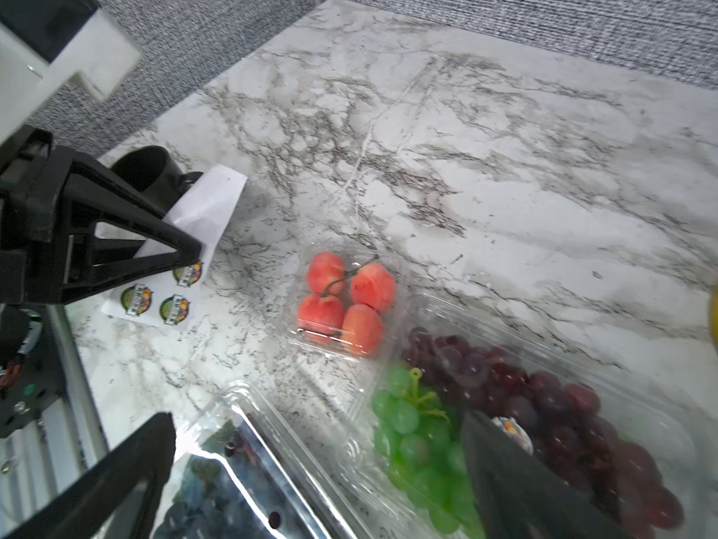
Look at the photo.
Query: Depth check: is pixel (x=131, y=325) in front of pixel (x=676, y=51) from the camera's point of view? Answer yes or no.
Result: Yes
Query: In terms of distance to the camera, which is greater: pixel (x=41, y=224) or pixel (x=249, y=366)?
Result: Pixel (x=249, y=366)
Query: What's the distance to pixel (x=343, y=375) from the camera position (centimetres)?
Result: Around 28.1 cm
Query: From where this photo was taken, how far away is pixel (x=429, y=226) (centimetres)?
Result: Around 35.1 cm
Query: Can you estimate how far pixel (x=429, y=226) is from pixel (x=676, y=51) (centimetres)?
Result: Around 36.1 cm
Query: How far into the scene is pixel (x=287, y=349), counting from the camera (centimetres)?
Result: Around 29.8 cm
